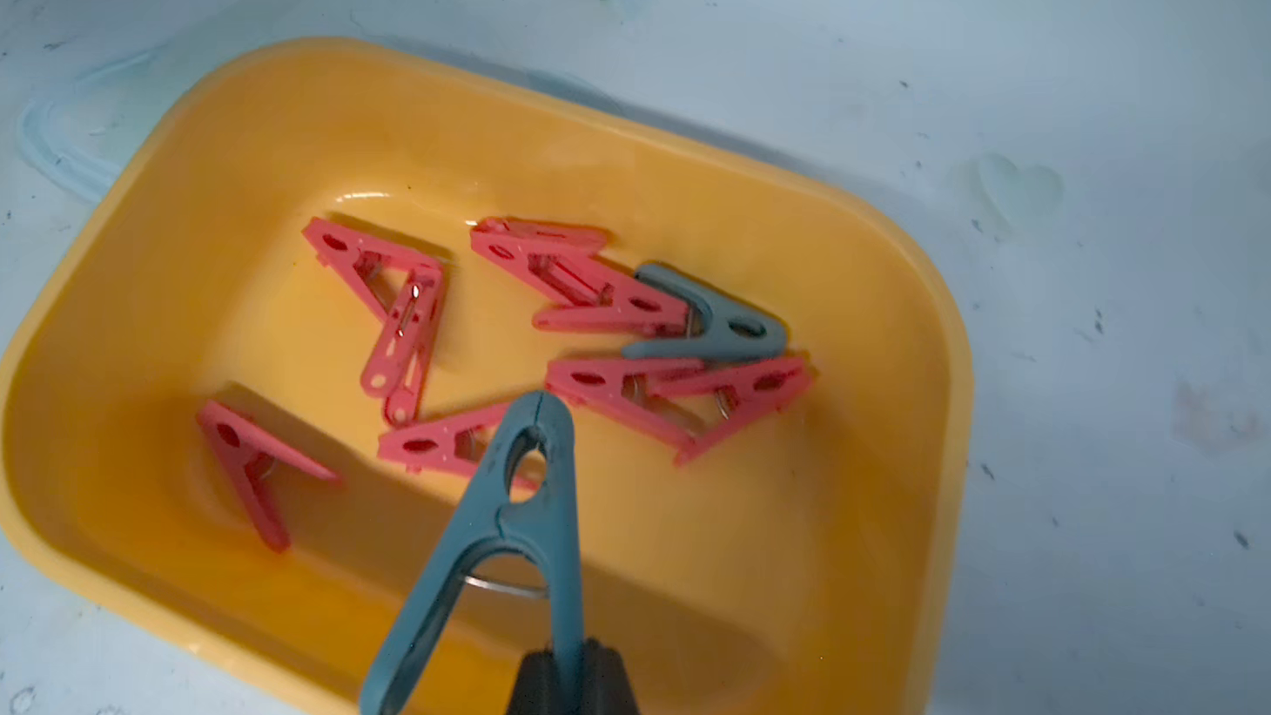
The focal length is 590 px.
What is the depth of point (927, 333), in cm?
16.1
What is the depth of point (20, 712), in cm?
19.4
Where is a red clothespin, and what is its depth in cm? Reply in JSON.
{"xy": [542, 252], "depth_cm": 22.5}
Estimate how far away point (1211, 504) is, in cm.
20.4
